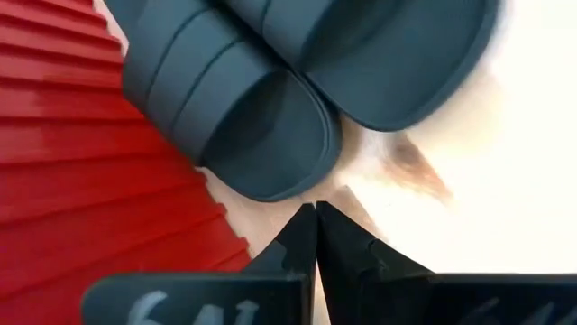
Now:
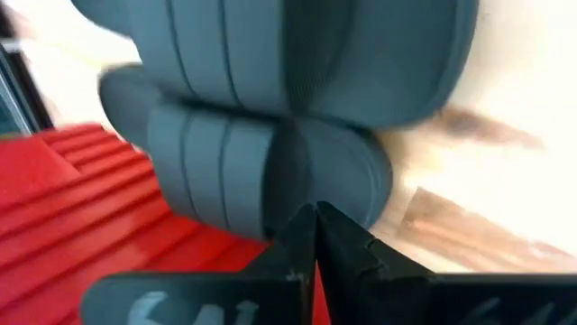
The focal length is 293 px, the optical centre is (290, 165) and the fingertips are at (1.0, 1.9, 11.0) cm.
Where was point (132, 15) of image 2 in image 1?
out of view
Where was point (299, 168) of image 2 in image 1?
[265, 116]
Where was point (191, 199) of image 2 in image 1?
[152, 85]
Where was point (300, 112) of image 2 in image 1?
[299, 69]
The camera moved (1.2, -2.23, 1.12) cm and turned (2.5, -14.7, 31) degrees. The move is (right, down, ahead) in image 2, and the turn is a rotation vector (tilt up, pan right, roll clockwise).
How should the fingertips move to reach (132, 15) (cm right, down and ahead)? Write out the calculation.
Same point in image 1: out of view, so can't triangulate
Depth by eye: about 11.7 cm
Right of the camera = (x - centre x) * depth / focal length = (132 - 290) * 11.7 / 293 = -6.3 cm
Down from the camera = (y - centre y) * depth / focal length = (15 - 165) * 11.7 / 293 = -6.0 cm
Offset = (right, down, depth) - fingertips = (-6.3, -6.0, 11.7) - (1.0, 1.9, 11.0) = (-7.3, -7.9, 0.7) cm
Between the fingers? no
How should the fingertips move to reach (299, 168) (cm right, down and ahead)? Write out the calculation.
Same point in image 1: (265, 116)
Lens distortion: small
Corrected for the turn = (265, 116) rotated by (-2.5, 14.7, -31) degrees = (319, 128)
Disparity in y = 128 - 168 = -40 px
Pixels from centre = 128 - 165 = -37 px
Depth = (focal length * move down - pixels from centre * move ahead) / disparity = (293 * (-2.23) - (-37) * 1.12) / (-40) = (-653.39 - (-41.44)) / (-40) = -611.95 / (-40) = 15.3 cm
Right of the camera = (x - centre x) * depth / focal length = (299 - 290) * 15.3 / 293 = 0.5 cm
Down from the camera = (y - centre y) * depth / focal length = (168 - 165) * 15.3 / 293 = 0.2 cm
Offset = (right, down, depth) - fingertips = (0.5, 0.2, 15.3) - (1.0, 1.9, 11.0) = (-0.5, -1.7, 4.3) cm
Between the fingers? no
